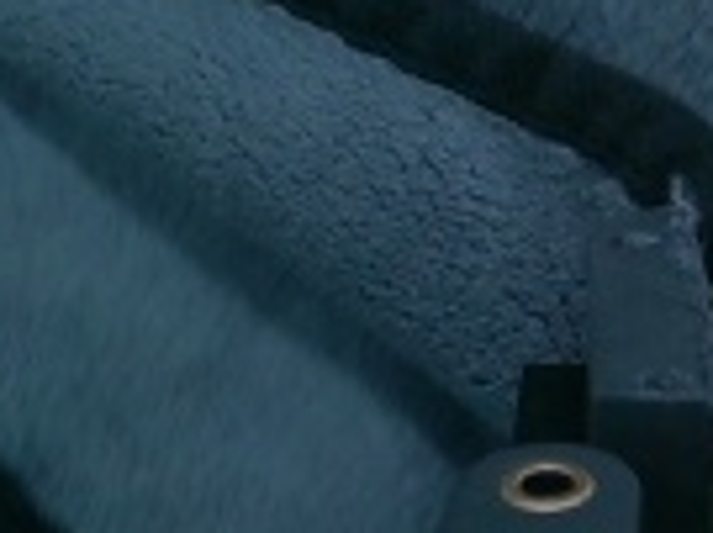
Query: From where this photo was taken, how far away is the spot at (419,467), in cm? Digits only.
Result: 13.0
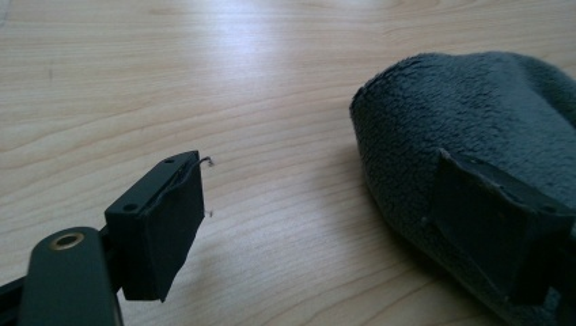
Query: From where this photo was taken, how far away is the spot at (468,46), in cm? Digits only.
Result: 24.7
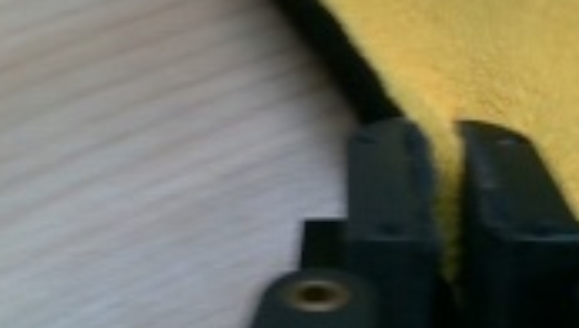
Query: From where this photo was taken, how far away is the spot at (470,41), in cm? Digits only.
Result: 11.3
